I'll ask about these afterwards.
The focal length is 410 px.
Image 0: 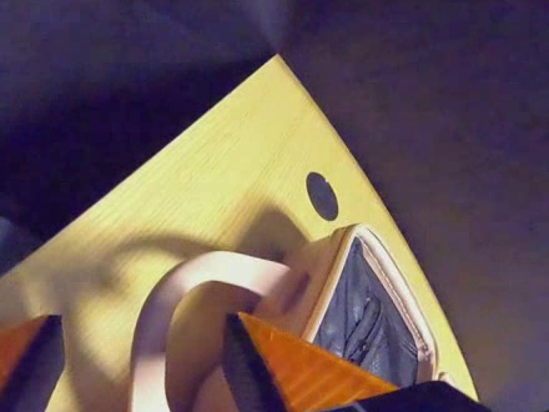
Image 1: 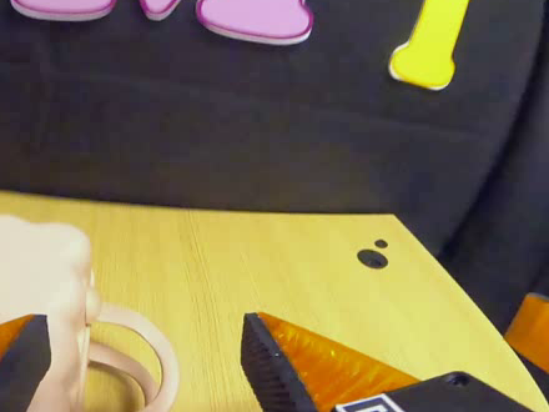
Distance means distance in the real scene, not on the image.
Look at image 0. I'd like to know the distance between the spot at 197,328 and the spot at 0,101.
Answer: 0.294 metres
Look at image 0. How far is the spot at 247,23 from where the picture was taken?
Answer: 0.379 metres
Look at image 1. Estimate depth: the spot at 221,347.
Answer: 0.430 metres
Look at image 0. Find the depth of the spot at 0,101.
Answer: 0.296 metres
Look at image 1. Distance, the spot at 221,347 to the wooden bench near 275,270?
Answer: 0.175 metres
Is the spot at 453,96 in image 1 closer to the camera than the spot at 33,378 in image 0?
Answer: no
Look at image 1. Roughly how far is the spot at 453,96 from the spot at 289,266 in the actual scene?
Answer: 0.429 metres
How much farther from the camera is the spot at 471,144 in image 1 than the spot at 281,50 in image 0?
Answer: 0.317 metres
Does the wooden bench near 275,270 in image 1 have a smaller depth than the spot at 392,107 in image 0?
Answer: no
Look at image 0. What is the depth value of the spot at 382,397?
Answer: 0.089 metres
